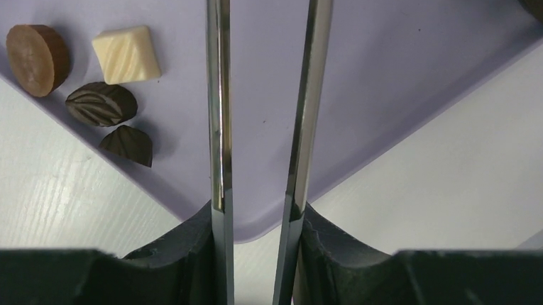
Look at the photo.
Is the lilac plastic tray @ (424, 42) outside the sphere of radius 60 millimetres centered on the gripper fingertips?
Yes.
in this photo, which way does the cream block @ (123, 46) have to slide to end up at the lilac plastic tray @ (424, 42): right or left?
Right.
